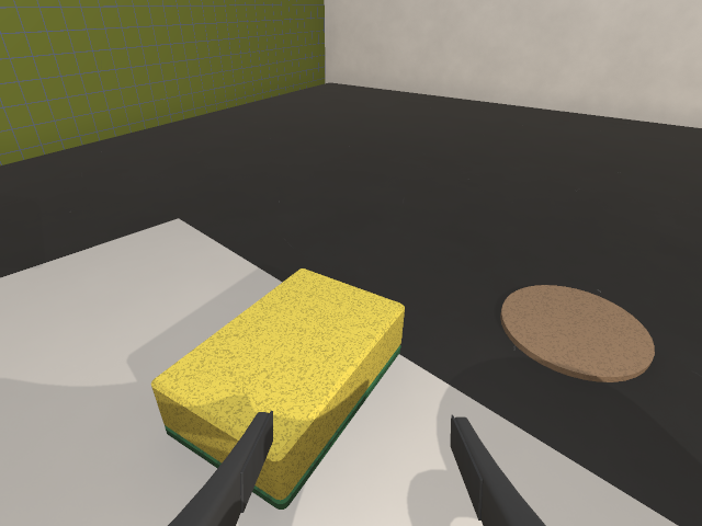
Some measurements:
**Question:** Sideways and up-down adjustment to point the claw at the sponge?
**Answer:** 33 mm left, then 8 mm up.

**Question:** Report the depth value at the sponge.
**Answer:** About 190 mm.

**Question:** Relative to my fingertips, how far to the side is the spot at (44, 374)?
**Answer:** 170 mm left.

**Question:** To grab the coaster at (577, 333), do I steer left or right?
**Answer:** Right.

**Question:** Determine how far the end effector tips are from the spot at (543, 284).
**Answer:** About 215 mm.

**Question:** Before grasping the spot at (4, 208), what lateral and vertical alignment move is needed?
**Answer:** 338 mm left, then 86 mm up.

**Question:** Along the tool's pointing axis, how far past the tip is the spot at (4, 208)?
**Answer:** About 252 mm.

